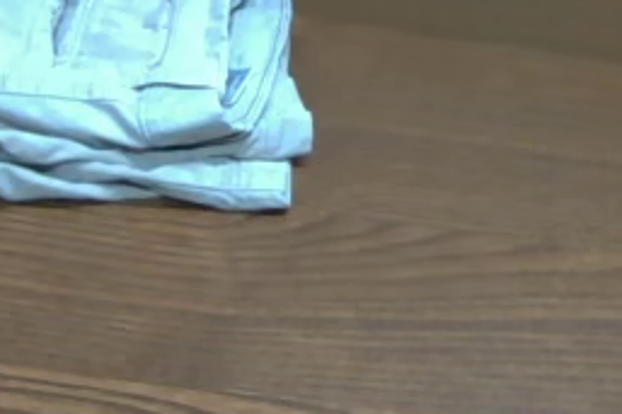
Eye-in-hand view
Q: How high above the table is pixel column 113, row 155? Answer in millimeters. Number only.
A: 23
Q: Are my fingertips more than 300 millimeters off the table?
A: No.
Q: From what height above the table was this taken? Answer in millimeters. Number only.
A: 244
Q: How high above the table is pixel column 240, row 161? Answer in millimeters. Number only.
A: 16
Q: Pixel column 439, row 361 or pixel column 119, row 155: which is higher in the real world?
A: pixel column 119, row 155
